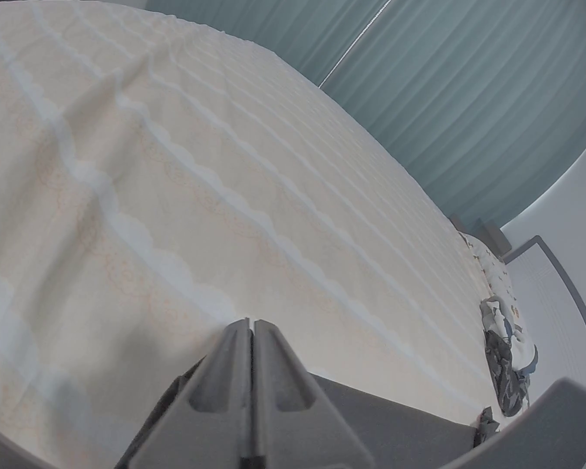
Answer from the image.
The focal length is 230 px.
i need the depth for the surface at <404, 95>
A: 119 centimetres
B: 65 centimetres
A
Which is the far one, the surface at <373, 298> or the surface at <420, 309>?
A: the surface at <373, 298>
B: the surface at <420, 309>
B
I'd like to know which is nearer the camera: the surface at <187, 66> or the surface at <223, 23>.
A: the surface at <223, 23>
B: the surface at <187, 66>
B
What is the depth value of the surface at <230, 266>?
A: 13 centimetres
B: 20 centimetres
A
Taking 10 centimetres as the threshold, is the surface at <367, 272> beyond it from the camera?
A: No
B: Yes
B
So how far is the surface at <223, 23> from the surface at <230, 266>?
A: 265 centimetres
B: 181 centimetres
B
